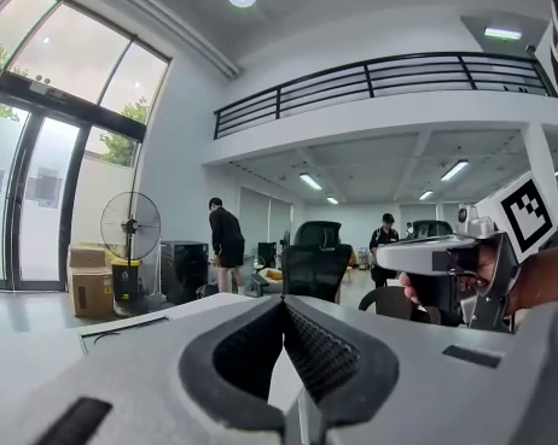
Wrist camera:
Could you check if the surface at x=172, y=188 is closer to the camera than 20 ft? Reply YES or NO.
YES

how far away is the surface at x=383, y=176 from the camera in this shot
14.4 ft

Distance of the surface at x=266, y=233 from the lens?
19.8 ft

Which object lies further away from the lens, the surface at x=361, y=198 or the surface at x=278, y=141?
the surface at x=361, y=198

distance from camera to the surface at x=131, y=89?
7.3 ft

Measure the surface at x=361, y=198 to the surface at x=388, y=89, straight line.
12.7 ft

